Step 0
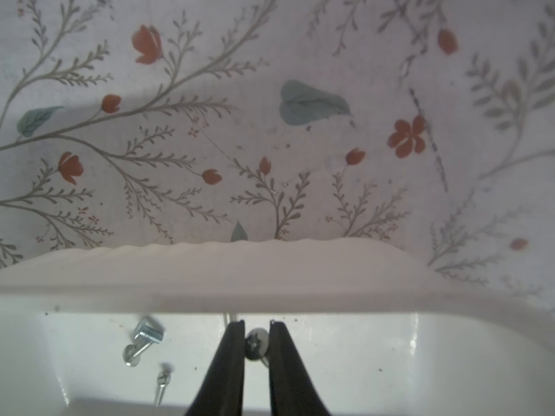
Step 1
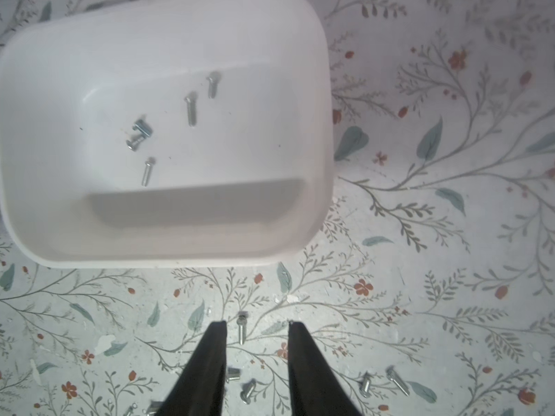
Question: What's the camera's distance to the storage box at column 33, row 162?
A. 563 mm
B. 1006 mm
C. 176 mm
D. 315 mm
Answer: C

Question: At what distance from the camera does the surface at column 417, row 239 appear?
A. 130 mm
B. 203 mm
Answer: B

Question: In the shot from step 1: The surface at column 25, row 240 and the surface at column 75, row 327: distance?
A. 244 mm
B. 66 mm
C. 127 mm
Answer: C

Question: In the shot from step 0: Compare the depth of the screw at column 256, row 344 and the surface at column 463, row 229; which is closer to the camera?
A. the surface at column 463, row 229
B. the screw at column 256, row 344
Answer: B

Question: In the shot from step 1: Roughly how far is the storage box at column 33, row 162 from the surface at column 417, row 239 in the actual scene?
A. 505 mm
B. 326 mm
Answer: B

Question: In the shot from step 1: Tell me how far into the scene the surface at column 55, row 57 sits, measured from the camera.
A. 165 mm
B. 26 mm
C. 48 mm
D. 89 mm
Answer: A

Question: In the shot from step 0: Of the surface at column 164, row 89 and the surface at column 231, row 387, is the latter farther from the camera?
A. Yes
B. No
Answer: B

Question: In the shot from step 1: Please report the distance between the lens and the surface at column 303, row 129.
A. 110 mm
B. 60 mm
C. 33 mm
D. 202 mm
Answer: D

